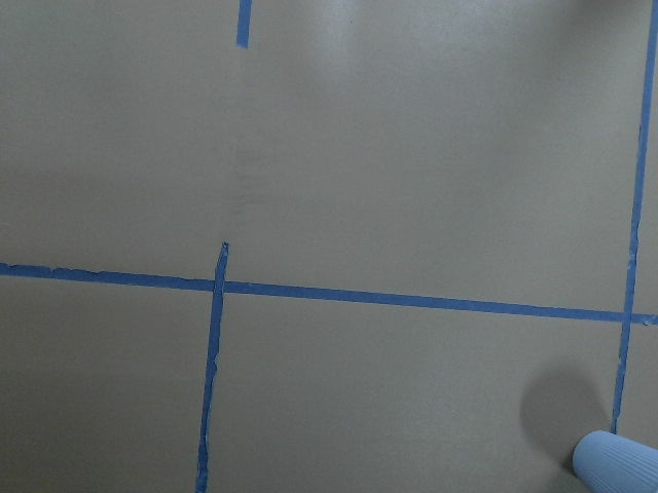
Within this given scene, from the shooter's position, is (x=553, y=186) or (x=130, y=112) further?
(x=553, y=186)

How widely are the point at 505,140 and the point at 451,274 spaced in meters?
0.138

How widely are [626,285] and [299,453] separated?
360 mm

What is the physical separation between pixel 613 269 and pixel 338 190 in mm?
288

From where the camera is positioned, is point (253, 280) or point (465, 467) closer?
point (253, 280)

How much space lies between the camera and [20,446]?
39.0 cm

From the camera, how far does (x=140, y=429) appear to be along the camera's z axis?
1.329 feet

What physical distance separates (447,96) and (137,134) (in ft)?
0.910

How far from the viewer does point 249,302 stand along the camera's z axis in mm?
418

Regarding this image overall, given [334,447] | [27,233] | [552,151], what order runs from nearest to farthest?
1. [27,233]
2. [334,447]
3. [552,151]

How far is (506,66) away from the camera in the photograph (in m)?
0.452

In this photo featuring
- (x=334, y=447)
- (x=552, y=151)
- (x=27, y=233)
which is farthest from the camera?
(x=552, y=151)

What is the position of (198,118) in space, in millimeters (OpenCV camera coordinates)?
(-111, -111, 407)

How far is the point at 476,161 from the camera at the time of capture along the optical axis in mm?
449

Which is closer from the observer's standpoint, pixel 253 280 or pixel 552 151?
pixel 253 280

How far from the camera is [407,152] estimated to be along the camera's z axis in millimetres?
438

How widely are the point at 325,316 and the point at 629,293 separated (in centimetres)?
31.0

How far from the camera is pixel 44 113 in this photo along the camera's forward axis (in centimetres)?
38.7

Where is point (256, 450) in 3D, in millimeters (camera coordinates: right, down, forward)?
(-64, 178, 422)

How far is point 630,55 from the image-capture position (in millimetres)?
473

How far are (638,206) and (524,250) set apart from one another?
5.21 inches

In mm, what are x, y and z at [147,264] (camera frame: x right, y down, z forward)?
(-153, 13, 403)

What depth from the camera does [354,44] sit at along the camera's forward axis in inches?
16.82
